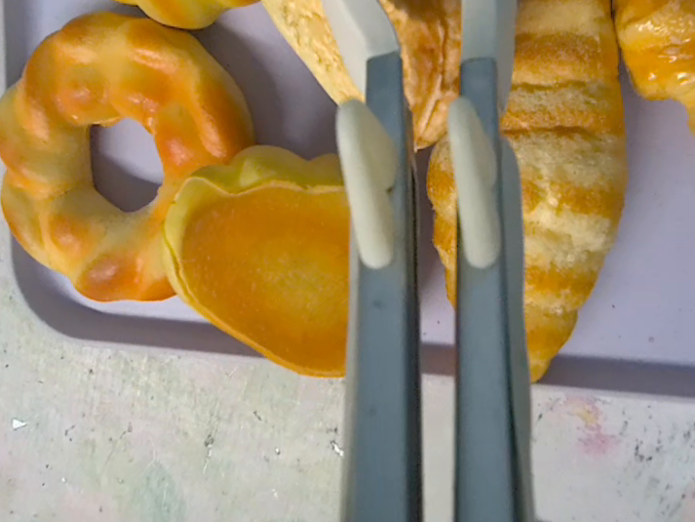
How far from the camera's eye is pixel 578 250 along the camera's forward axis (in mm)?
213

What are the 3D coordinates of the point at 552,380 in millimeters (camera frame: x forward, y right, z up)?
(254, 81, -43)

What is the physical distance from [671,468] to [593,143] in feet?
0.448

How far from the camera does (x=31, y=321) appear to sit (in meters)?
0.318

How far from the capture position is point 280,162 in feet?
0.713

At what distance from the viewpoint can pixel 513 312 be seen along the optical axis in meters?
0.082

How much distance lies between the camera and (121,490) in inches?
12.78

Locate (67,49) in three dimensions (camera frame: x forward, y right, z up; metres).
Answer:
(0.255, -0.103, 0.075)

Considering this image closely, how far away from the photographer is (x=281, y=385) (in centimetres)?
29.4

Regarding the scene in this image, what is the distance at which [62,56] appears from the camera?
25.6cm

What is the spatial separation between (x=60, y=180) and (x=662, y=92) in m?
0.227

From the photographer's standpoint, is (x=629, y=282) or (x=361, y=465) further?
(x=629, y=282)

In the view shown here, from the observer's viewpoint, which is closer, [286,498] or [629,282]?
[629,282]

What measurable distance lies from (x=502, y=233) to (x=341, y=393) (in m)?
0.211

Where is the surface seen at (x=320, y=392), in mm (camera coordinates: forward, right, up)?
(291, -9, -51)

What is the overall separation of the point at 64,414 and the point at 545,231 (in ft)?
0.765

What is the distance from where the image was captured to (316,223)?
220mm

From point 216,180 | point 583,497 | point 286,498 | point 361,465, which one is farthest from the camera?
point 286,498

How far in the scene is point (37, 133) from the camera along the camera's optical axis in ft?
0.869

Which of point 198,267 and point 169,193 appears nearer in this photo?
point 198,267

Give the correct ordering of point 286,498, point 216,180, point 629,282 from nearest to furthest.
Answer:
point 216,180
point 629,282
point 286,498

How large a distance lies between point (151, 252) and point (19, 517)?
15.8 centimetres

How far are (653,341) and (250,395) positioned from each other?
0.554ft
